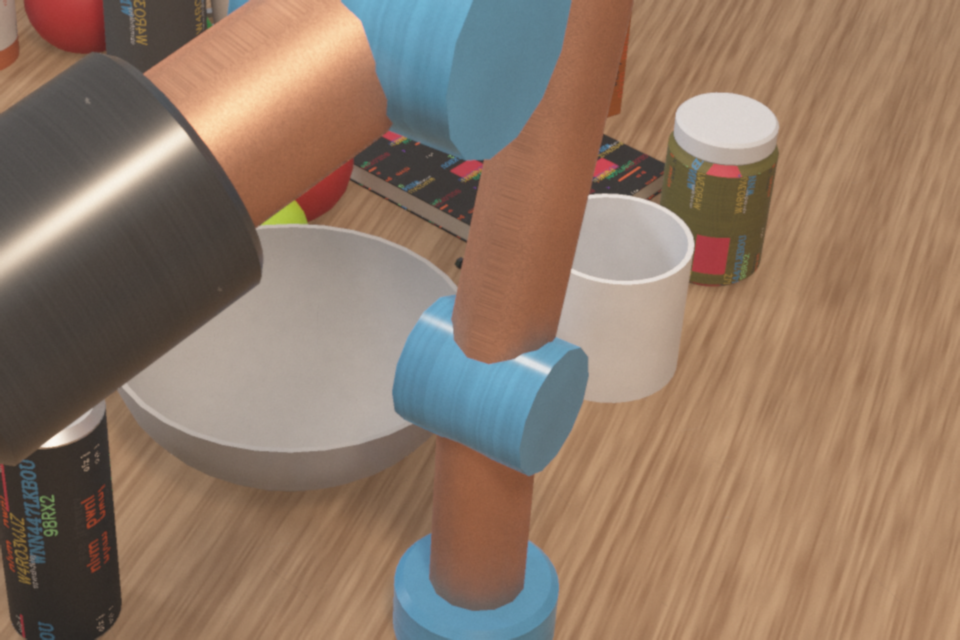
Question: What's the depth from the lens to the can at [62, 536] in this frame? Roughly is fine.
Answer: Close to 88 cm.

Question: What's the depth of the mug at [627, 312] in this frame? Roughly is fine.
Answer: Close to 106 cm.

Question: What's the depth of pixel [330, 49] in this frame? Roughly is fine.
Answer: Close to 47 cm.

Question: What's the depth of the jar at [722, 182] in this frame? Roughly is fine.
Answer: Close to 114 cm.

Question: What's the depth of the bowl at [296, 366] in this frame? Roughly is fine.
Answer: Close to 110 cm.

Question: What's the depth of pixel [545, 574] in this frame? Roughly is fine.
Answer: Close to 94 cm.

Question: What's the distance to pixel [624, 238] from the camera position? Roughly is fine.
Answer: About 113 cm.

